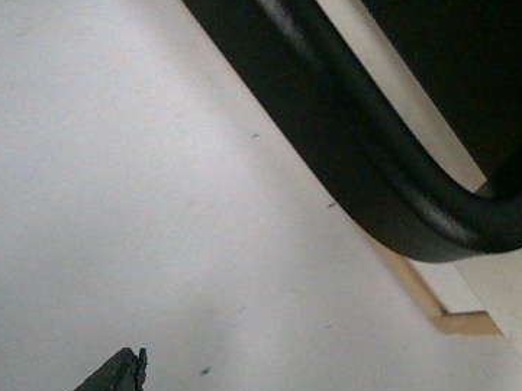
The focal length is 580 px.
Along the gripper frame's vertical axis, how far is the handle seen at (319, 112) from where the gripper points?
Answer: The handle seen at (319, 112) is 4.5 cm up.
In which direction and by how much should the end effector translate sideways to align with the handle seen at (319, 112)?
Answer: Maybe 0.6 cm to the left.
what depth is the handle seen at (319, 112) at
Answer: It's 7.2 cm away.
